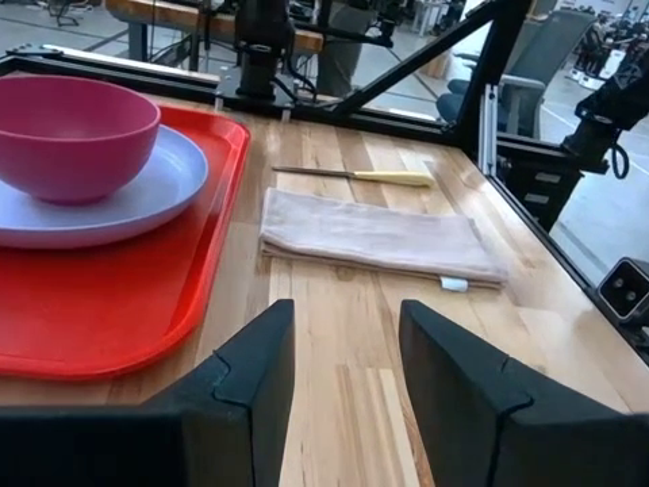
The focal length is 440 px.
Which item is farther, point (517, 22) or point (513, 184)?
point (513, 184)

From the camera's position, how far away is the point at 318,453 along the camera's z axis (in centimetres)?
24.1

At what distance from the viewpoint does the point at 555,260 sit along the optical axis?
1.613ft

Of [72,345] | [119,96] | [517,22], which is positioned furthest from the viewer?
[517,22]

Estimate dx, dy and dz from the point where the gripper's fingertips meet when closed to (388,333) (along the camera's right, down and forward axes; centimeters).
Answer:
(4.1, 4.9, 22.6)

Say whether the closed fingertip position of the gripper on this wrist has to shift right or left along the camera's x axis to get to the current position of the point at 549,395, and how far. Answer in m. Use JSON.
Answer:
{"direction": "right", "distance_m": 0.024}

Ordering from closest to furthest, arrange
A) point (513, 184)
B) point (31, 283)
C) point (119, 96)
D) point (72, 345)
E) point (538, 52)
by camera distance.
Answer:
point (72, 345), point (31, 283), point (119, 96), point (513, 184), point (538, 52)

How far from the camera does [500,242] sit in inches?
19.71

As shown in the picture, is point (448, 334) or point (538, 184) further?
point (538, 184)

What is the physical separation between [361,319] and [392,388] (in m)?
0.065

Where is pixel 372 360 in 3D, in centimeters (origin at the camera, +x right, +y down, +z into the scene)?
(3.4, 8.2, 30.9)

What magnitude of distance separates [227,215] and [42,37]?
453.7 centimetres

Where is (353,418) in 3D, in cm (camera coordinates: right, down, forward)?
(1.7, 10.6, 26.4)

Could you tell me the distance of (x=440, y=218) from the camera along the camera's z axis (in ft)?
1.651

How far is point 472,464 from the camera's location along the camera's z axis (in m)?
0.070

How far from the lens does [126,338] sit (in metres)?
0.274

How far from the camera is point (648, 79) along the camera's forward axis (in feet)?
2.278

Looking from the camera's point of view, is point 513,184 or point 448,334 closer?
point 448,334

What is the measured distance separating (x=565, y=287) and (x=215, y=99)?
0.562m

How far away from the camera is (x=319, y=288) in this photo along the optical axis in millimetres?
363

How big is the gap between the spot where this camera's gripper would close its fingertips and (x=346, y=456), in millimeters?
166

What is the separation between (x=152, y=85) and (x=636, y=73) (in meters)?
0.769

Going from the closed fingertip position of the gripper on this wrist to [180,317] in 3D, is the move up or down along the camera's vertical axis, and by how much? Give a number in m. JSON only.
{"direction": "down", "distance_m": 0.031}

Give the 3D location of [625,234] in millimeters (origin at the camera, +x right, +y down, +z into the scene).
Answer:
(1907, -56, 2798)

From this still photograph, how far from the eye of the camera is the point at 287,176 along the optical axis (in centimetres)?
53.2

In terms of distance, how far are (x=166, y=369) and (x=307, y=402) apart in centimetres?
8.8

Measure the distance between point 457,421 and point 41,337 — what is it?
272 mm
